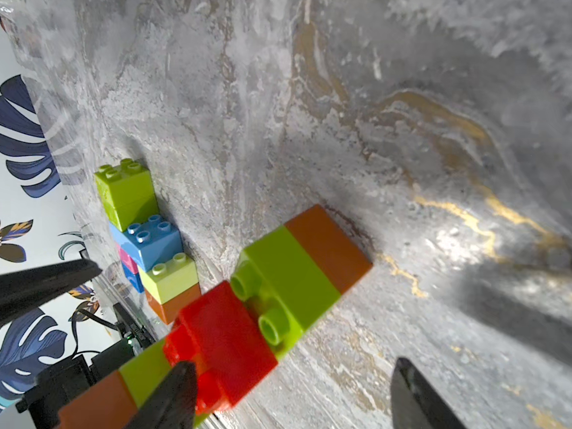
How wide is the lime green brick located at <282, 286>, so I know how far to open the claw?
2.6 cm.
